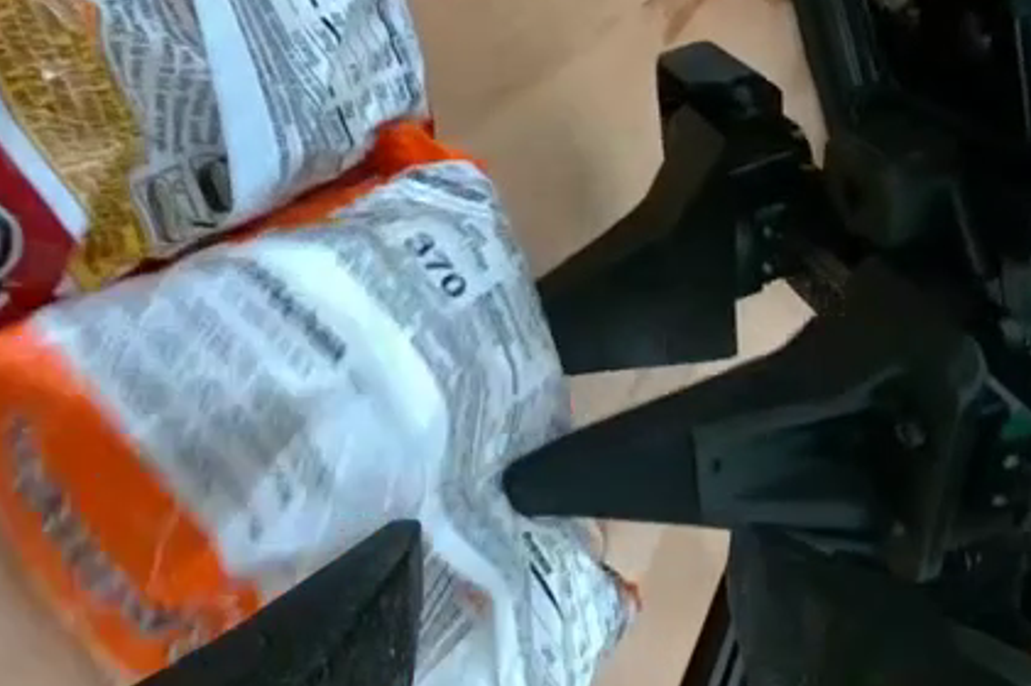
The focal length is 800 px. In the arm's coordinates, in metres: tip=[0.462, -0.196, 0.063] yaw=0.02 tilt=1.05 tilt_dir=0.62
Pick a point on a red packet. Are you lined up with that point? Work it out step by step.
Red packet: pixel (77, 111)
Where the gripper would land if lowered straight down: (269, 549)
Gap right in the picture ≈ -0.053 m
Gap up in the picture ≈ 0.054 m
Picture right, in the arm's axes = (cos(yaw), sin(yaw)) = (cos(0.02), sin(0.02)) = (1.000, 0.020)
Picture up, in the arm's axes = (-sin(yaw), cos(yaw)) = (-0.020, 1.000)
Move = gap right * picture right + gap up * picture up = -0.053 * (1.000, 0.020) + 0.054 * (-0.020, 1.000) = (-0.054, 0.053) m
Target = tip + move = (0.462, -0.196) + (-0.054, 0.053) = (0.408, -0.143) m
Distance to move = sqrt((-0.054)^2 + 0.053^2) = 0.076 m
Lined up (within 0.02 m)? 0.076 >= 0.02, so no
